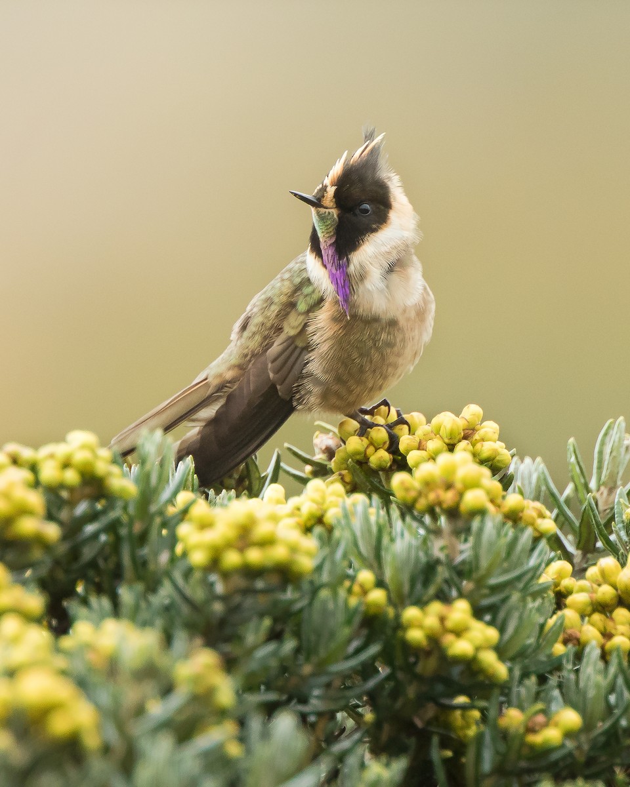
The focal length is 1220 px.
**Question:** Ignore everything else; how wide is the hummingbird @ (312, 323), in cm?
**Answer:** 4.2 cm

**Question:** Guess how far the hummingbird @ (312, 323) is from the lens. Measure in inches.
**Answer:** 13.0 in

